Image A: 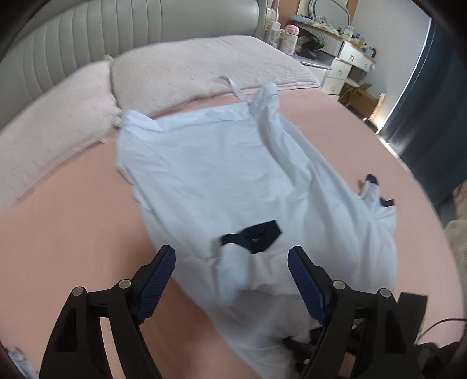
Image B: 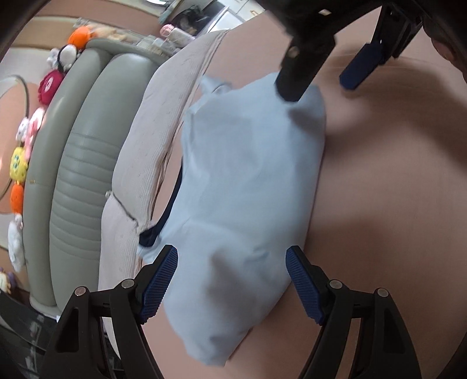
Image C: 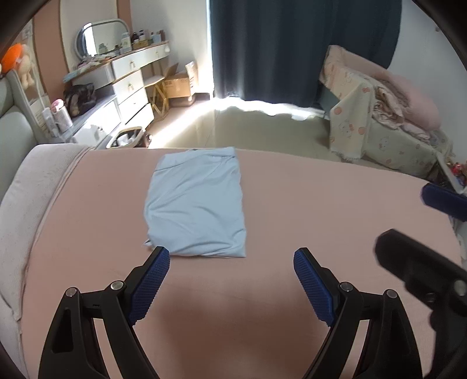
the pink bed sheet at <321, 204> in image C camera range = 0.35 meters.
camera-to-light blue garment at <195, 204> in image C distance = 0.29 meters.
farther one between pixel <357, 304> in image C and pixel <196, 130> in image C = Pixel <196, 130> in image C.
